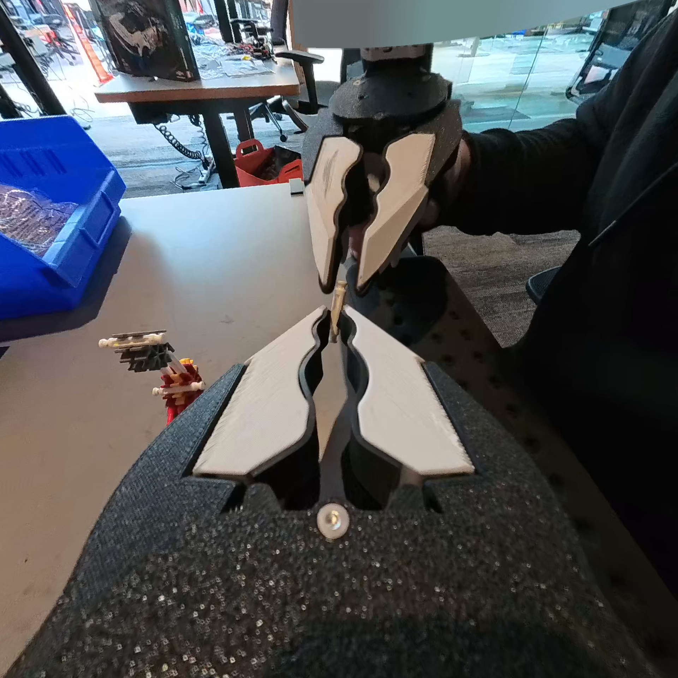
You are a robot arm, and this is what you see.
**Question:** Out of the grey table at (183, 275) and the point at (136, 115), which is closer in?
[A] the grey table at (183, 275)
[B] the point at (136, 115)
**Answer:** A

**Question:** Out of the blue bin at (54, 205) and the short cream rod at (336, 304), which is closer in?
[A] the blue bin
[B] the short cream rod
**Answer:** B

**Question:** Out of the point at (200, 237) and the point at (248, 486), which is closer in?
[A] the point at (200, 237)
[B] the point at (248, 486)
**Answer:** B

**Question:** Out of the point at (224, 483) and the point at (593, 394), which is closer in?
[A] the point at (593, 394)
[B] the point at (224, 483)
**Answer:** B

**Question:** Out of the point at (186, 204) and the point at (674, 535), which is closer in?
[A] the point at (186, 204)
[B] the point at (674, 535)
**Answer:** B

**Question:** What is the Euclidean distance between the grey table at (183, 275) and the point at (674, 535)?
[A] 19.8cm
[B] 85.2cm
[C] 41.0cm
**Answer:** C

